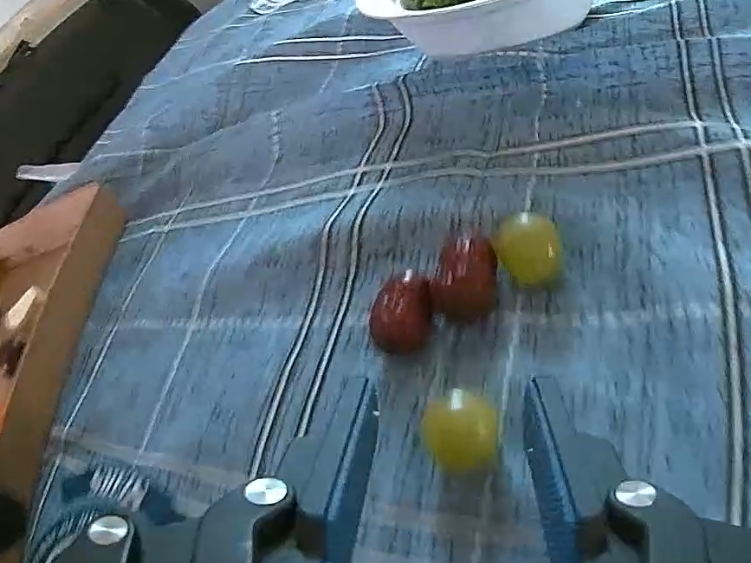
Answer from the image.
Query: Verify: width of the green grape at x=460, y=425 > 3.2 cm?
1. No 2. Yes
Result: 1
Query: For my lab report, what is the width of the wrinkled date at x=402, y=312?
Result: 2.1 cm.
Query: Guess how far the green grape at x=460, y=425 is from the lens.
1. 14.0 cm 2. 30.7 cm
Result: 1
